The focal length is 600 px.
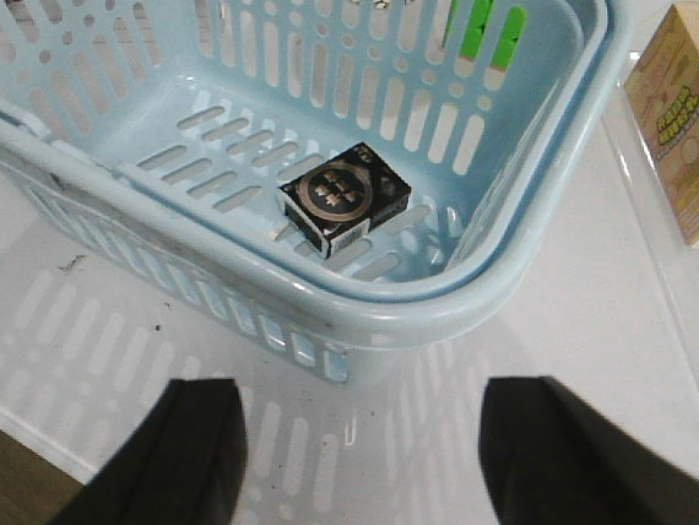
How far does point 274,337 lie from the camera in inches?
13.51

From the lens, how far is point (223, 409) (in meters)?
0.10

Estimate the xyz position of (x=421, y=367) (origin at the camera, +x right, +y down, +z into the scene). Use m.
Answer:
(0.045, 0.066, 0.381)

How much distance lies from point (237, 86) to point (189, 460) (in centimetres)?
41.8

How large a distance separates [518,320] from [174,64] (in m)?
0.32

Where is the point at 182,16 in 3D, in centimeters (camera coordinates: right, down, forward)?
(-12.0, -17.6, 43.5)

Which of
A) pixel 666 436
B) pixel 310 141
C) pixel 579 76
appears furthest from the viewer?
pixel 310 141

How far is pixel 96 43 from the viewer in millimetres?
396

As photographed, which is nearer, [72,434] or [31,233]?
[72,434]

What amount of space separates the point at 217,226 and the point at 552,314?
275 millimetres

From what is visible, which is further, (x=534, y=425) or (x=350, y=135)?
(x=350, y=135)

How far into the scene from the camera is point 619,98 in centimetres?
50.1

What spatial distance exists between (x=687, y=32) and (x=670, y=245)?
147mm

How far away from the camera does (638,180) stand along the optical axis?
1.519 feet

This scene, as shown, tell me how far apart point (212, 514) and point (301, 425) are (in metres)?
0.28

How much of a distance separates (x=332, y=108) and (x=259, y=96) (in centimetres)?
6.6

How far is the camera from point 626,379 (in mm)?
386

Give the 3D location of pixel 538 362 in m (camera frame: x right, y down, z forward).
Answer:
(0.121, 0.064, 0.388)

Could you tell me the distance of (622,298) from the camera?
16.32 inches

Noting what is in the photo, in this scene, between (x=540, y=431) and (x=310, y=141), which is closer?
(x=540, y=431)

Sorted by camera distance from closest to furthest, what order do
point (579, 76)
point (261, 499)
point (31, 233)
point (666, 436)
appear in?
point (579, 76) < point (261, 499) < point (666, 436) < point (31, 233)

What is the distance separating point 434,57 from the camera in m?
0.37

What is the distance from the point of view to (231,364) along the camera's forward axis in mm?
373
